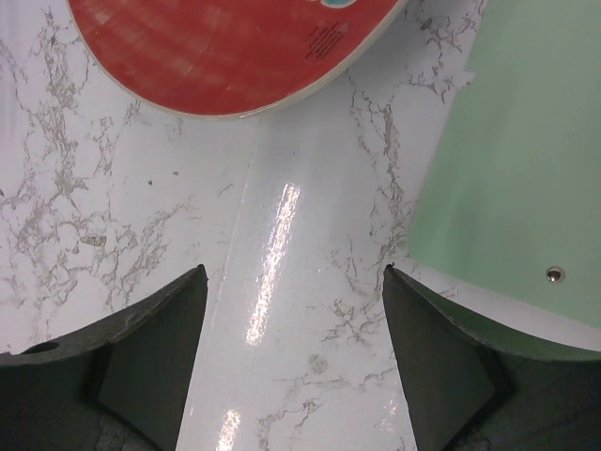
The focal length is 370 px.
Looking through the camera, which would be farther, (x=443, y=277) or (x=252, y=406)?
(x=252, y=406)

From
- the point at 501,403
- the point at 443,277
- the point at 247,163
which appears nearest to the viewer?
the point at 501,403

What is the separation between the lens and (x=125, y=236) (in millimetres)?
274

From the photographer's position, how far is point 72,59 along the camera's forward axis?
0.27m

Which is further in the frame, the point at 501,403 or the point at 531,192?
the point at 531,192

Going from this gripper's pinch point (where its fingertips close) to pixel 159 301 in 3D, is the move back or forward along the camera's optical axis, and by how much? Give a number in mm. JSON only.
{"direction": "back", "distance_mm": 42}

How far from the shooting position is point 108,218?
277 millimetres

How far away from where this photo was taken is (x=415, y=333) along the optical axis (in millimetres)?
108

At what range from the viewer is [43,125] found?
0.940 feet

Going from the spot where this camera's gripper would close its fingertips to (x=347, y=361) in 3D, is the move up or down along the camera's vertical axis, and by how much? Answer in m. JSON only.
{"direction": "down", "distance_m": 0.064}

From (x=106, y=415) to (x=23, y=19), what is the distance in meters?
0.34

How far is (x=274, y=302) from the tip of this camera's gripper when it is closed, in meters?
0.10

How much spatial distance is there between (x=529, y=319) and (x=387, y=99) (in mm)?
143

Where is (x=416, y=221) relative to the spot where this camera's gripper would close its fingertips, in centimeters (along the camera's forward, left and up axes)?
(5.8, -6.8, 2.4)

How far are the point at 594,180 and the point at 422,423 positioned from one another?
150mm

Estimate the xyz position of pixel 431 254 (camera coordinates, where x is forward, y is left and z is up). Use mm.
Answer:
(205, -74, -15)

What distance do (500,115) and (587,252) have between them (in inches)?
3.13

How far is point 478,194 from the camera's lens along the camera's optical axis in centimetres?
19.4

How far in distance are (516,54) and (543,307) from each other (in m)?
0.13

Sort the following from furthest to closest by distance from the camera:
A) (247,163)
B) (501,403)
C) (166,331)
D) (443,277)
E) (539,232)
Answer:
1. (247,163)
2. (443,277)
3. (539,232)
4. (166,331)
5. (501,403)

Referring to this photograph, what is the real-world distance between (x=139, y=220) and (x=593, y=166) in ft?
0.91

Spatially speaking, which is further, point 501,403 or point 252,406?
point 252,406

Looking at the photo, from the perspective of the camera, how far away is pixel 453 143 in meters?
0.20

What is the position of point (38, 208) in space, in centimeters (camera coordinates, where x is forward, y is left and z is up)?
(29.8, 21.3, 1.5)

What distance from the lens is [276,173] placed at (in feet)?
0.76

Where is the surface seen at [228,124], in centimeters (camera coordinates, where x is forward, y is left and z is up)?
(23.8, 4.6, 6.6)

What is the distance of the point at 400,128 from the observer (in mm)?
206
